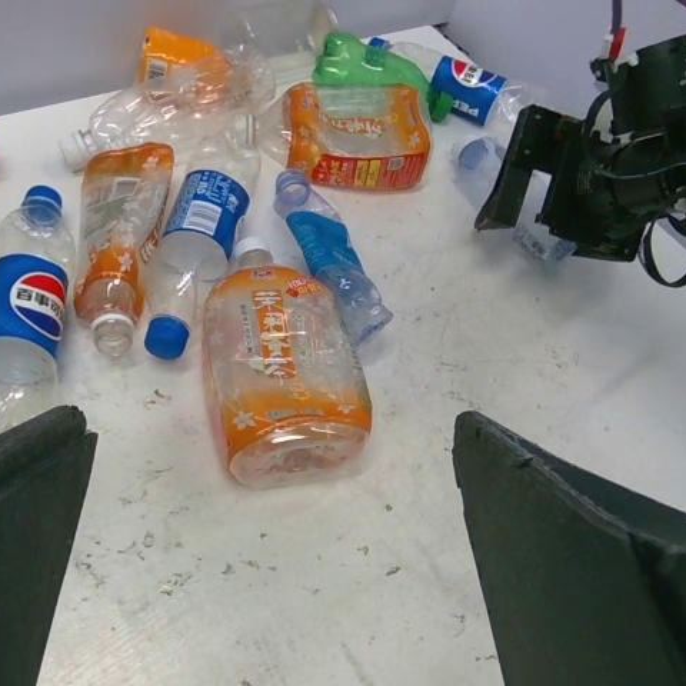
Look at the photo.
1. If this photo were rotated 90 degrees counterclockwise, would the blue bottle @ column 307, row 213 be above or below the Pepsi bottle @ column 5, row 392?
above
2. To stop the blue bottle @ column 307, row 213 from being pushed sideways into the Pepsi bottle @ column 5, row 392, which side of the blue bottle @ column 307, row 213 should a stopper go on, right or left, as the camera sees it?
left
